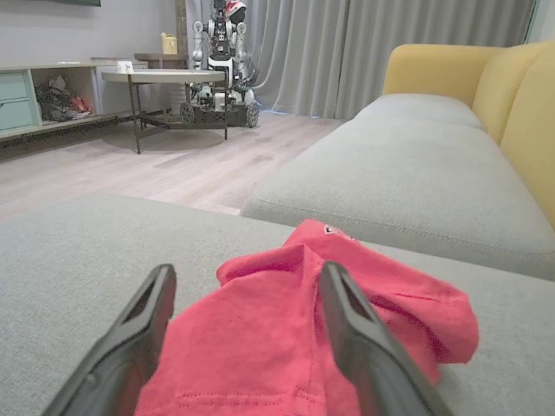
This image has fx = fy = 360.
1. Which has more distance from the camera: pixel [371, 78] or pixel [277, 300]?
Pixel [371, 78].
2. Give me the depth of pixel [194, 327].
206 millimeters.
3. Kindly provide the distance between pixel [552, 401] and pixel [37, 406].
342 millimeters.
4. Find the distance between pixel [37, 406] and the camera.
213 millimeters.
5. Give the depth of pixel [453, 98] relative to the camera.
2564 millimeters.
6. What is the range offset of pixel [91, 281] behind pixel [552, 401]?
95 millimeters.
